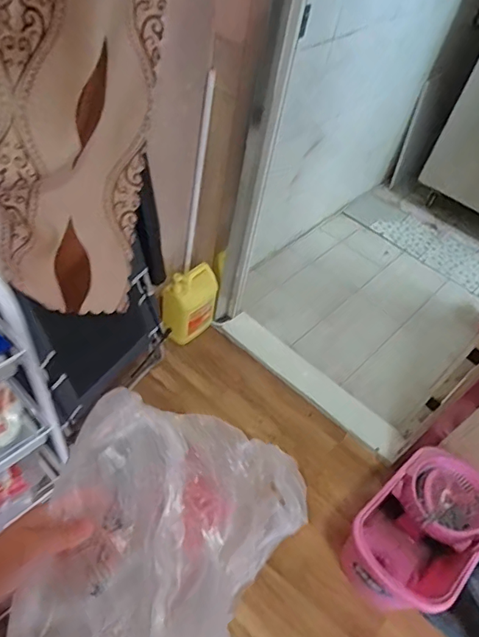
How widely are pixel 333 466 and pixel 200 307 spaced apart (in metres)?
0.69

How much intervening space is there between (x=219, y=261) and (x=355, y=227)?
1.07 metres

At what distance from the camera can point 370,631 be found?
1235 millimetres

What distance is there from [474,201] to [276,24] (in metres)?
1.74

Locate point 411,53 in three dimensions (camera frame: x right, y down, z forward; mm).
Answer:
(688, -1062, 2080)

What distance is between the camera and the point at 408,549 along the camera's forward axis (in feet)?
4.39

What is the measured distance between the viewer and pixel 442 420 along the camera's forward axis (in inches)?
55.79

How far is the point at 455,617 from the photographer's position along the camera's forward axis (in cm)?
120.6

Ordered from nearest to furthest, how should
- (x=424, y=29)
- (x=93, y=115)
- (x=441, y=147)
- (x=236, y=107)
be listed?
1. (x=93, y=115)
2. (x=236, y=107)
3. (x=424, y=29)
4. (x=441, y=147)

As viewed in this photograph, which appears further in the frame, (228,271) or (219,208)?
(228,271)

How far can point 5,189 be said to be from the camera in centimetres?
87.7

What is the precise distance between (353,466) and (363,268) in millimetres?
1083

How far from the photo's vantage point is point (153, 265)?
4.269ft

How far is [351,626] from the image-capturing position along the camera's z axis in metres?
1.24

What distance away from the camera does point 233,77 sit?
4.220 ft

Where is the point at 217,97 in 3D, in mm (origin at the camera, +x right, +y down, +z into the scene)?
(-64, -590, 1329)

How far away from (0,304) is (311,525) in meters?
1.16

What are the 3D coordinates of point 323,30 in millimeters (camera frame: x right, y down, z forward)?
(248, -871, 1549)

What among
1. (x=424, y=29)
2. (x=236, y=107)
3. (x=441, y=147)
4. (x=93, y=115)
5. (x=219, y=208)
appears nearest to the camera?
(x=93, y=115)

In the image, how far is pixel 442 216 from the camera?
8.685 ft

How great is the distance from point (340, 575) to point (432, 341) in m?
1.34

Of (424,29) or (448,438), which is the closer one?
(448,438)

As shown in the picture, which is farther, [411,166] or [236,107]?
[411,166]
